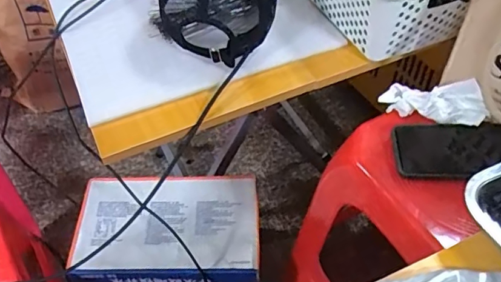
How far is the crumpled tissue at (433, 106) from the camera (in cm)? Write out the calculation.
Opposite edges: (377, 101), (484, 101)
Real span ~ 13.8 cm
Span in the image = 484 - 377 = 107 px
Focal length ~ 480 px
Depth = focal length * real span / span in the image = 480 * 13.8 / 107 = 61.9 cm
